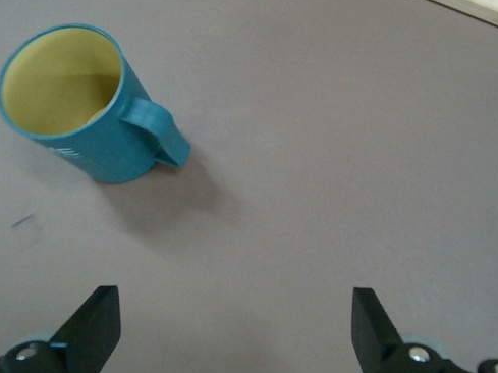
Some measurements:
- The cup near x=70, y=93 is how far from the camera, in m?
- 0.298 metres
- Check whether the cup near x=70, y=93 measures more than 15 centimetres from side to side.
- no
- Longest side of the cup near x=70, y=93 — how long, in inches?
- 4.6 inches
